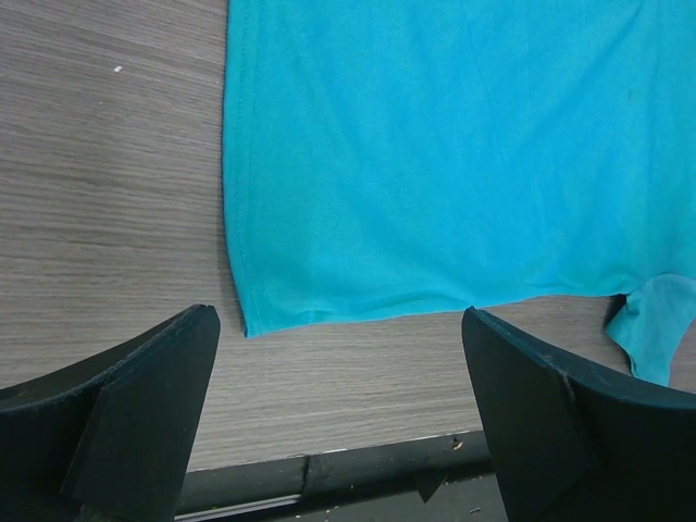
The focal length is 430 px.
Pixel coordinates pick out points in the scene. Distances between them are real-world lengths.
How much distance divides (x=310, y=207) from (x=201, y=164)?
0.217 ft

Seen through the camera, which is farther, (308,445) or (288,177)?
(308,445)

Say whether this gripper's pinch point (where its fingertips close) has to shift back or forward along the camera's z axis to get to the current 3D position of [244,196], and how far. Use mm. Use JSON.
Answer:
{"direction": "forward", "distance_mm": 90}

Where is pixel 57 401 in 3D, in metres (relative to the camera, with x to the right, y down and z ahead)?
(-0.046, 0.022, 0.066)

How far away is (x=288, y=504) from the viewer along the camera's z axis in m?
0.290

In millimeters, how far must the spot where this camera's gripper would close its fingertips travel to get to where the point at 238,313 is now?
118

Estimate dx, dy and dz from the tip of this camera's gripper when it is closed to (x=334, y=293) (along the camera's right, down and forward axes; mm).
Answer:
(-6, 1, 123)

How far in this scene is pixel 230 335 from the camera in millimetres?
248

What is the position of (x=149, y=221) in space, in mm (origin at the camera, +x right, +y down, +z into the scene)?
(-104, -22, 221)

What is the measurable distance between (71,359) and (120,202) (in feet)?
0.271

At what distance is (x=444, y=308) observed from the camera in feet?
1.037

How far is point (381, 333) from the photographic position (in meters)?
0.297

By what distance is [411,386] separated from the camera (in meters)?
0.315

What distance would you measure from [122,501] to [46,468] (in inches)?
1.09

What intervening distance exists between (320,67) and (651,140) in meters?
0.350

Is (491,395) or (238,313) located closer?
(491,395)

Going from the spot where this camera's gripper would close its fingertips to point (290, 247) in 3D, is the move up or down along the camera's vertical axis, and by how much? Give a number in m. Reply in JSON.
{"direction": "up", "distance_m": 0.028}

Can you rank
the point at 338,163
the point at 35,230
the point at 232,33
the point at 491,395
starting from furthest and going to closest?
1. the point at 338,163
2. the point at 232,33
3. the point at 35,230
4. the point at 491,395

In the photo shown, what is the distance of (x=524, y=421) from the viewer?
98mm

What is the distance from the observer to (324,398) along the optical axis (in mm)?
283

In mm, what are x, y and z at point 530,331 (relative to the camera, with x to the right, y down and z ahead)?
(157, 59, 368)

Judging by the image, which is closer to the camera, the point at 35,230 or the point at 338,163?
the point at 35,230

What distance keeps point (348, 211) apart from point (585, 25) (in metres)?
0.265

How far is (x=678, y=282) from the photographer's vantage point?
1.528 ft

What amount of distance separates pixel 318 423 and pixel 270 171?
0.543 ft

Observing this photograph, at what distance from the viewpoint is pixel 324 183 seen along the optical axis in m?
0.261

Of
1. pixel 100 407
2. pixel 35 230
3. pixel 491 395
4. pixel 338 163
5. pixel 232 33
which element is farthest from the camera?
pixel 338 163
